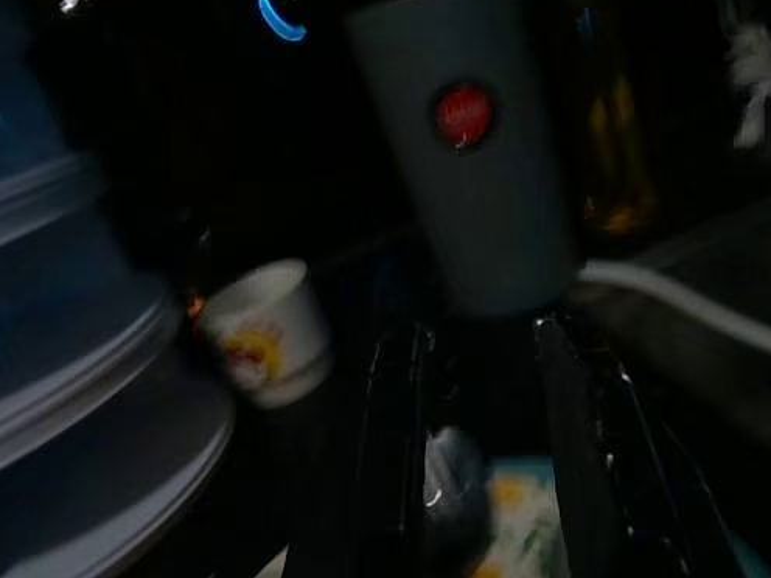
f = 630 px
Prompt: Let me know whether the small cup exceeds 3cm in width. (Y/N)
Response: Y

